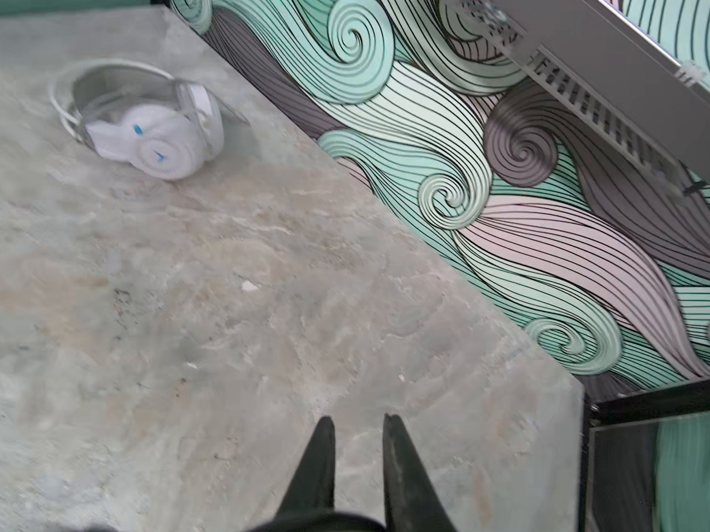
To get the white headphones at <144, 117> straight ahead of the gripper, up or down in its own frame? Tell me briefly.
You'd move up.
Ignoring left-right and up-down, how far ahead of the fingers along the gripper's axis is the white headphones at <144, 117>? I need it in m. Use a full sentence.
The gripper's remaining advance to be level with the white headphones at <144, 117> is 0.359 metres.
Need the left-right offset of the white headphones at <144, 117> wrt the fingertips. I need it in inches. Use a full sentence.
The arm's lateral step to align the jaws with the white headphones at <144, 117> is 10.2 inches left.
